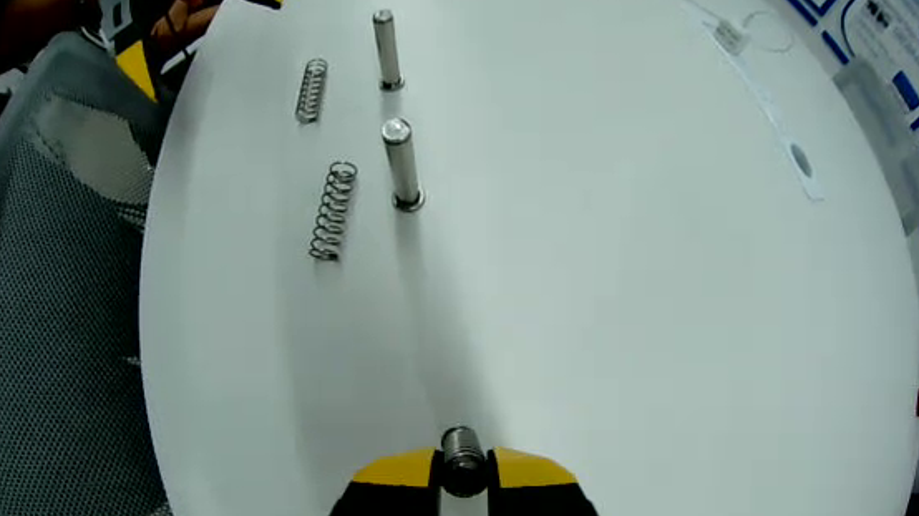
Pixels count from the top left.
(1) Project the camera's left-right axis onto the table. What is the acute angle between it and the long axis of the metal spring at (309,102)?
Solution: 85 deg
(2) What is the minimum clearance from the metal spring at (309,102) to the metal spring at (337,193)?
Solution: 1.5 inches
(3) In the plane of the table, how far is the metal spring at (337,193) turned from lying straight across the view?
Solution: 85 deg
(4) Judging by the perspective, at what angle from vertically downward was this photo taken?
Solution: 19 deg
